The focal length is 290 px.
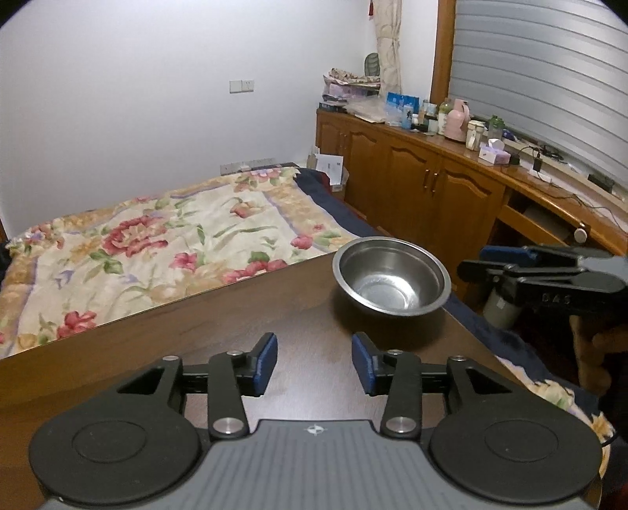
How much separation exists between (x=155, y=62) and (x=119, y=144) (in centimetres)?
58.8

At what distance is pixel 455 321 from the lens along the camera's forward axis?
12.23 inches

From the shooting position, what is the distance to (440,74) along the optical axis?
142.3 centimetres

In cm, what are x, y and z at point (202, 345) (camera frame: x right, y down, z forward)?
(-11.4, 7.3, 26.5)

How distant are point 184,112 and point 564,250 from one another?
2.057 m

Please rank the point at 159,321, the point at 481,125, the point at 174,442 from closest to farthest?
the point at 174,442
the point at 159,321
the point at 481,125

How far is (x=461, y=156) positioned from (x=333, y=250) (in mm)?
781

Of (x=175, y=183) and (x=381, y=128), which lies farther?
(x=175, y=183)

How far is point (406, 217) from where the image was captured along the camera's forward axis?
1.571 meters

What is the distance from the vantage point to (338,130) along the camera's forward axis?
1.876 meters

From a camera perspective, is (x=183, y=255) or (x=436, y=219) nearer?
(x=183, y=255)

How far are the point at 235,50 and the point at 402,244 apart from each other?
195.1 cm

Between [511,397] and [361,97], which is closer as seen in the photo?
[511,397]

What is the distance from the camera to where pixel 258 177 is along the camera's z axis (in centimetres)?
128.8

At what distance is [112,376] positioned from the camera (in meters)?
0.219

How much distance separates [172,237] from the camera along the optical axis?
0.908 metres

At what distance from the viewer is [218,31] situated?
4.388 feet

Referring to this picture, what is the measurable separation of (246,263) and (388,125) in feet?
4.086

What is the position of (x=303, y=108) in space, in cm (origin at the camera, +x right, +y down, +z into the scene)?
(-11.5, -124.7, 198.2)

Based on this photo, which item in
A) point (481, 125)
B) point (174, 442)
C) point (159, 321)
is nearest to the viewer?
point (174, 442)

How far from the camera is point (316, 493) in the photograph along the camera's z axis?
0.041 m

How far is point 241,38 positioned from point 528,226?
200.1 cm

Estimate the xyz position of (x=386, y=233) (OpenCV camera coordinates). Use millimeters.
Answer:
(411, -233, 1751)
